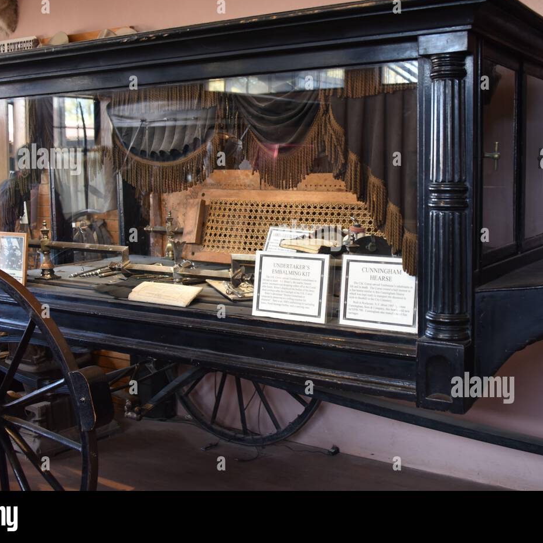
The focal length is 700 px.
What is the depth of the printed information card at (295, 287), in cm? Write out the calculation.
Endpoints: (253, 287), (328, 287)
True size ~ 23.7 cm
Apparent size = 328 - 253 = 75 px
Distance from the camera = focal length * true size / apparent size = 700 * 23.7 / 75 = 221.2 cm
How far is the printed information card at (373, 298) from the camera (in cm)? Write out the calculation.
Endpoints: (339, 293), (417, 293)
True size ~ 22.9 cm
Apparent size = 417 - 339 = 78 px
Distance from the camera = focal length * true size / apparent size = 700 * 22.9 / 78 = 205.5 cm
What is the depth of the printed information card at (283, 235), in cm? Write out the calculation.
Endpoints: (266, 235), (308, 237)
True size ~ 16.2 cm
Apparent size = sqrt((308 - 266)**2 + (237 - 235)**2) = 42 px
Distance from the camera = focal length * true size / apparent size = 700 * 16.2 / 42 = 270.0 cm
